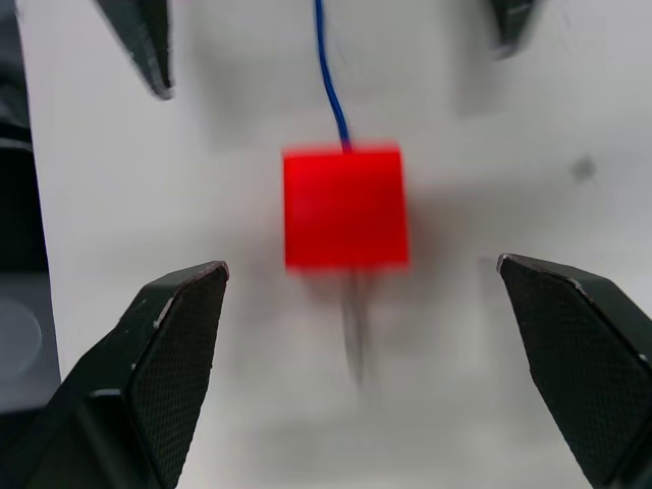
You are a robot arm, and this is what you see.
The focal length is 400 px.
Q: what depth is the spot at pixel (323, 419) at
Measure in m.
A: 0.115 m
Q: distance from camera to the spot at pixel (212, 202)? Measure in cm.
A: 12.1 cm
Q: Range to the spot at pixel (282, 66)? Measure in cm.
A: 12.4 cm
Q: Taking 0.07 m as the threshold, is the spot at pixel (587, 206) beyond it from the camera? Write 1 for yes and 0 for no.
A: 1
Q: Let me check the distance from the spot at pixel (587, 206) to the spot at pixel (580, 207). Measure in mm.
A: 2 mm
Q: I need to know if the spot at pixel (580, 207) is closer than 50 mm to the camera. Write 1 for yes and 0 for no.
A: 0
